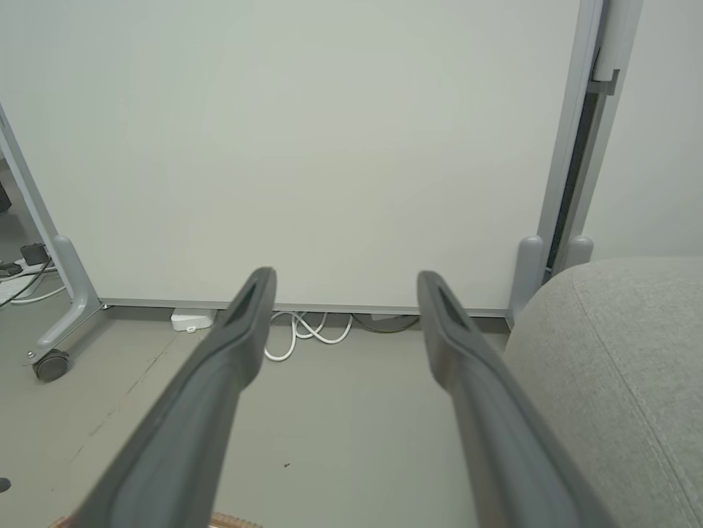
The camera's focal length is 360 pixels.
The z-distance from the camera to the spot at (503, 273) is 671 millimeters.
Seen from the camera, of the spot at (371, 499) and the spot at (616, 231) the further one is the spot at (616, 231).
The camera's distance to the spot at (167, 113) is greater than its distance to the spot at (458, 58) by 90 millimeters.
